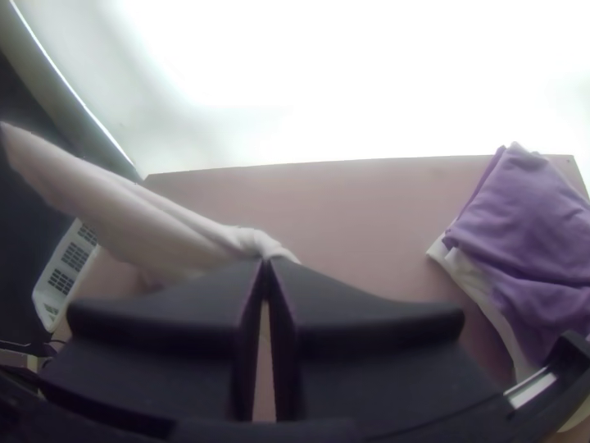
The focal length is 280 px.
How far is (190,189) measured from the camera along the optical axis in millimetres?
729

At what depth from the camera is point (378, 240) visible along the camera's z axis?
43.2 cm

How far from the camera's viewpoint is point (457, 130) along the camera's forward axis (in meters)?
0.540

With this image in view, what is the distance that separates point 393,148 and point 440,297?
1.379 ft

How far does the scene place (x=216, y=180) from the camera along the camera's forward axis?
0.702 meters

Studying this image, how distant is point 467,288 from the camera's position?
273 millimetres

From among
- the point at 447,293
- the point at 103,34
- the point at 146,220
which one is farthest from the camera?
the point at 103,34

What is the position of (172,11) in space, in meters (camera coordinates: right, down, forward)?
(-0.286, -0.497, 0.487)

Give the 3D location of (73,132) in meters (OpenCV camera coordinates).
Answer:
(-1.234, -0.465, 1.154)

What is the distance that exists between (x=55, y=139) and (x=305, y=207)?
5.383 feet

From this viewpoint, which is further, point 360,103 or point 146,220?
point 360,103

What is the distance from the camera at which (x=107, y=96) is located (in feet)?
2.677

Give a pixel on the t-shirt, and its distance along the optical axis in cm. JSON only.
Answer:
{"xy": [145, 217], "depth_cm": 13.1}

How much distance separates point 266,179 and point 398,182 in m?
0.292

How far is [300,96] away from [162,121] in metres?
0.525

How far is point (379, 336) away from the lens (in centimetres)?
4.1

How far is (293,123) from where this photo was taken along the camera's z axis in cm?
69.5

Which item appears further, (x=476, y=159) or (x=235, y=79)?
(x=235, y=79)
